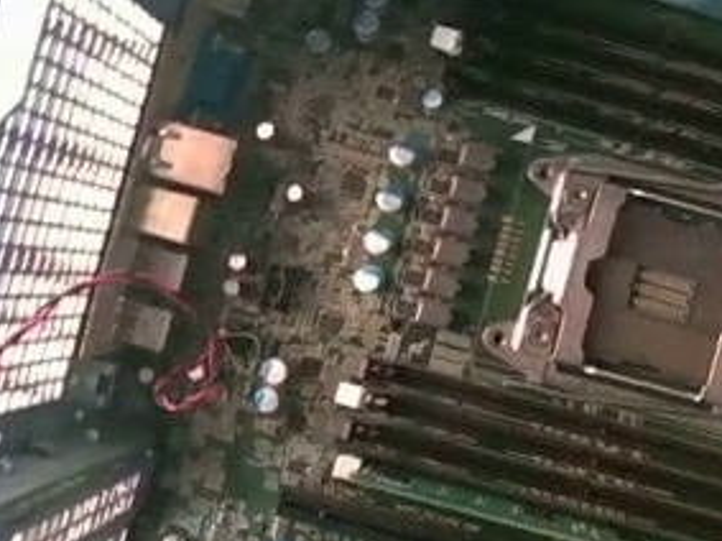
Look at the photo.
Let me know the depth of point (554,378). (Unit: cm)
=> 31.9 cm
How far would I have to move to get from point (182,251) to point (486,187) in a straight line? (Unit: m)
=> 0.098 m
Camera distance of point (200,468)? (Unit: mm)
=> 338 mm
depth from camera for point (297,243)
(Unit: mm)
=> 334 mm
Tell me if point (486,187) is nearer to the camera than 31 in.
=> yes
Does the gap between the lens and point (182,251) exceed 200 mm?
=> yes
